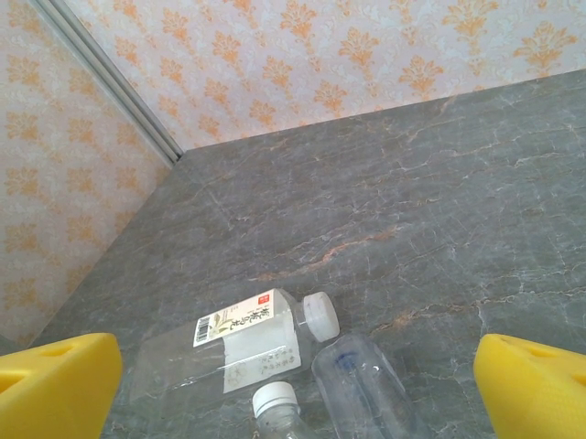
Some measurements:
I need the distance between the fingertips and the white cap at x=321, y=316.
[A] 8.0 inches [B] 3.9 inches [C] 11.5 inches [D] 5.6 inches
[A] 8.0 inches
